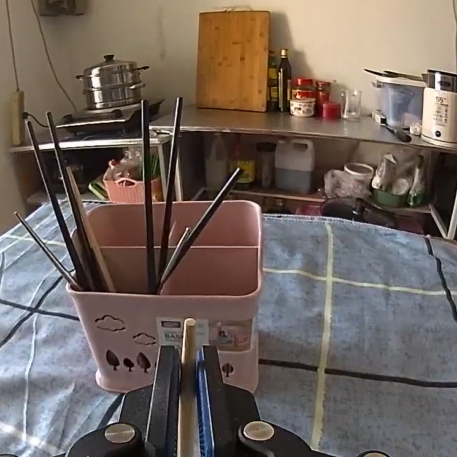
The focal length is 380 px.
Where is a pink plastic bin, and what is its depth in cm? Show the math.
Position in the image: (215, 301)
Opposite edges: (71, 297), (259, 295)
Apparent size = √((259 − 71)² + (297 − 295)²) = 188 px
Physical size ≈ 13.8 cm
Distance = focal length × physical size ÷ apparent size = 380 × 13.8 ÷ 188 = 27.9 cm
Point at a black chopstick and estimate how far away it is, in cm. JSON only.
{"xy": [184, 246], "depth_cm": 24.6}
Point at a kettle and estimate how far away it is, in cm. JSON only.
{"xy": [443, 116], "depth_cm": 88.7}
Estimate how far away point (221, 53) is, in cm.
139.8
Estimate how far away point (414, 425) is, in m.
0.25
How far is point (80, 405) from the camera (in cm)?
30.8
